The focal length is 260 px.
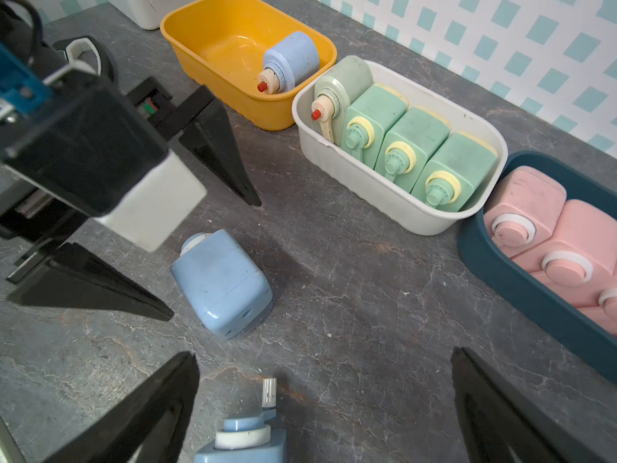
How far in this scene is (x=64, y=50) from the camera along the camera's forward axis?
1.365ft

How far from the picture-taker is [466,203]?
280 millimetres

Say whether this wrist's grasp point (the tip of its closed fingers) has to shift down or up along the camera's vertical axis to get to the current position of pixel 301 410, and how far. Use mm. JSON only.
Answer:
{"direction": "down", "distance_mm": 100}

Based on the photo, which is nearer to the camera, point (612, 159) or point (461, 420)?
point (461, 420)

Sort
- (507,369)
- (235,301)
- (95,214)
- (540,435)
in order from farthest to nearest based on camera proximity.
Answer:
(507,369), (235,301), (95,214), (540,435)

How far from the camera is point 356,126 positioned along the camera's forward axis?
0.970 feet

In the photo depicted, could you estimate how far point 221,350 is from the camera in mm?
255

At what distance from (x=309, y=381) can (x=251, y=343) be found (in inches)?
2.57

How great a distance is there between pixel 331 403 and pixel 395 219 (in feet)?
0.644

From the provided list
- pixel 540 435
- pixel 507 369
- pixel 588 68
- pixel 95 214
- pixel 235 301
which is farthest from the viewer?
pixel 588 68

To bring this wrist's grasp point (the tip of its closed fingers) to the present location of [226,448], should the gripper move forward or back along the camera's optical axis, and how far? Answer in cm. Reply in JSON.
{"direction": "forward", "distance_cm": 6.9}

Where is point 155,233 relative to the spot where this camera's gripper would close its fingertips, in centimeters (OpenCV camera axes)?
(-6.1, -4.8, 0.0)

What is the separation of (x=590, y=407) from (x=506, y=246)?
0.160 metres

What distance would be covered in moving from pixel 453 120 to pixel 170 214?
36.6 centimetres

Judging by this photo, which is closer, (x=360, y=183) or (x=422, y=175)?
(x=422, y=175)

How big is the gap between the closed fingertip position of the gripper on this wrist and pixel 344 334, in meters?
0.178

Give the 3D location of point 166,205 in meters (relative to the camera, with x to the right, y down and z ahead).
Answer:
(-0.051, -0.009, 0.096)

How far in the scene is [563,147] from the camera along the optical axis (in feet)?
1.306

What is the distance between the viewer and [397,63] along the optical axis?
1.564 ft

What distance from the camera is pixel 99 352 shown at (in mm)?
252

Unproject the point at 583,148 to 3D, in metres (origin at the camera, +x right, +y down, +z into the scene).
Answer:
(0.456, -0.127, 0.399)

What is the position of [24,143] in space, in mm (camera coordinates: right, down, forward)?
(-70, -21, 68)

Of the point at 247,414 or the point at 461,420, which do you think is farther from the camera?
the point at 247,414

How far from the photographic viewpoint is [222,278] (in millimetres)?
203

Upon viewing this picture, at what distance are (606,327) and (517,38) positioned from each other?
0.430 metres

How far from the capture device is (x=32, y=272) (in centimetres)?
13.0

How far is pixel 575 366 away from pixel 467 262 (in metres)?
0.139
